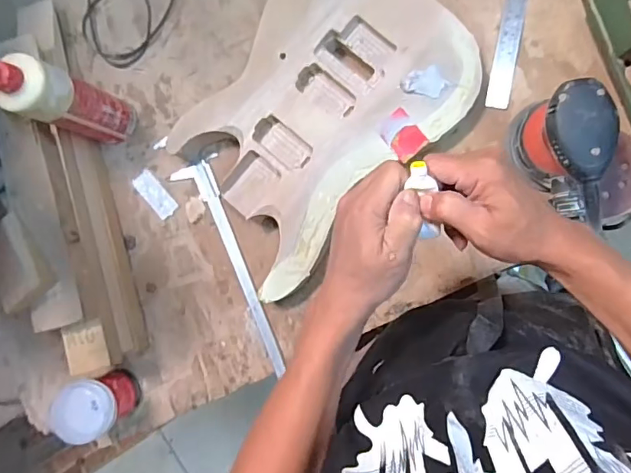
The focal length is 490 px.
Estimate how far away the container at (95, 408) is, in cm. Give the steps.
Opposite edges: (47, 421), (141, 395)
Physical span: about 13.2 cm
Span in pixels = sqrt((141 - 47)^2 + (421 - 395)^2) = 98 px
Distance from the camera = focal length * physical span / span in pixels = 490 * 13.2 / 98 = 66.0 cm
